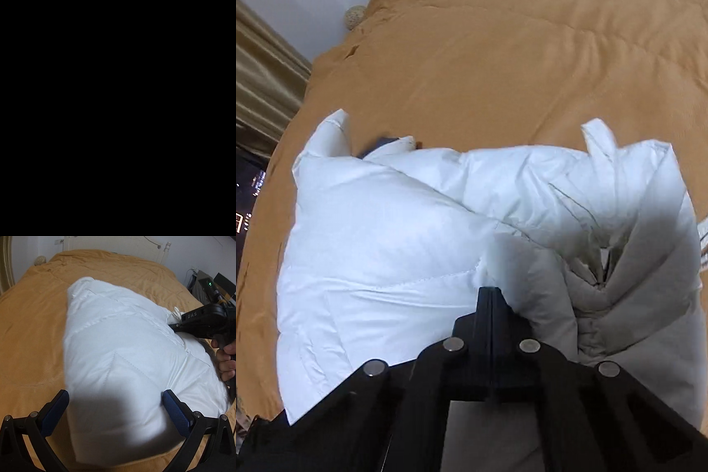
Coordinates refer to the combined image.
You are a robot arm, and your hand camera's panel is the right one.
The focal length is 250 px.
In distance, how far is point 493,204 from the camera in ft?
0.56

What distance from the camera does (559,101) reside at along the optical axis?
20.8cm

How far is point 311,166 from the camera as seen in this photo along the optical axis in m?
0.18

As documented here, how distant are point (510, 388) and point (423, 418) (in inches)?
1.03

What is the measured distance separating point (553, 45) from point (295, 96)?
1813 mm

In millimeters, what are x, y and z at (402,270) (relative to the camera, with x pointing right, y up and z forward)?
(-39, -19, 137)

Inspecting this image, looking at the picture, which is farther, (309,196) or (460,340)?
(309,196)

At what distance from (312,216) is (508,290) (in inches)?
6.44

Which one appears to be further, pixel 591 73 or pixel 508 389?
pixel 591 73

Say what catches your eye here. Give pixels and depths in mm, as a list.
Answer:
- bedspread [577,62]: 212 mm
- coat [396,239]: 137 mm

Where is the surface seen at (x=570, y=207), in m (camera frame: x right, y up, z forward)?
(0.062, 0.018, 0.150)

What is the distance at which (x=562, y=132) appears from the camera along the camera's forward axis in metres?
0.20

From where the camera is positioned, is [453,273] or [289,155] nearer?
[453,273]

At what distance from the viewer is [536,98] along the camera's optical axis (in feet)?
0.72

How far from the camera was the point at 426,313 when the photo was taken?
126mm

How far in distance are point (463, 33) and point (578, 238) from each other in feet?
1.37

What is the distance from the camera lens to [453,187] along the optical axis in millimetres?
181

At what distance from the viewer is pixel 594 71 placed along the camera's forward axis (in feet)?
0.65
